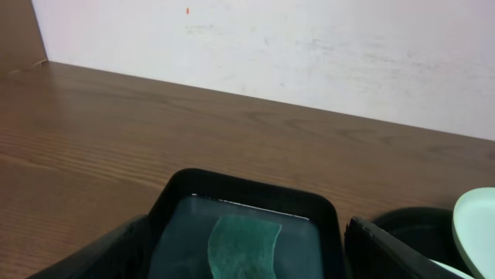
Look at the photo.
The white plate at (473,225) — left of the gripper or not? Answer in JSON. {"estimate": false}
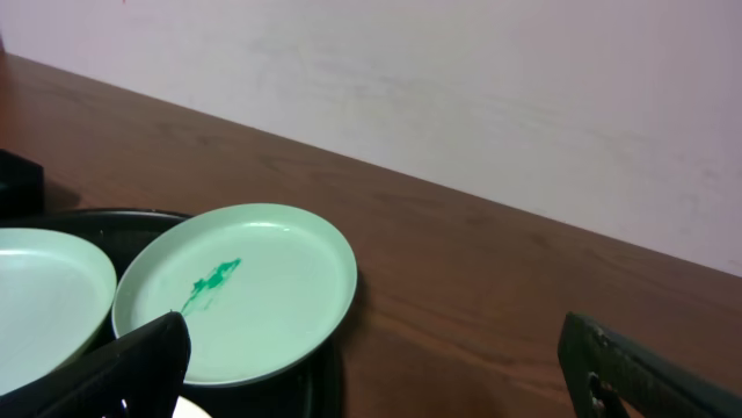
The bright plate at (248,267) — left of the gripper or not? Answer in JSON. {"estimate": true}
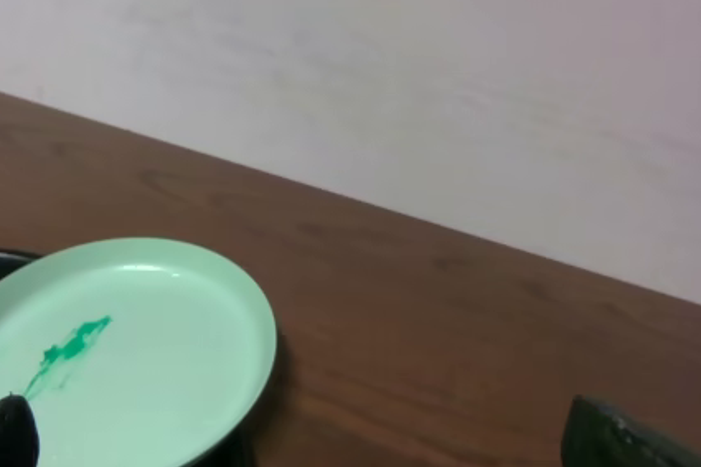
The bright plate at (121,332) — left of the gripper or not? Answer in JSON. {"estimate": true}
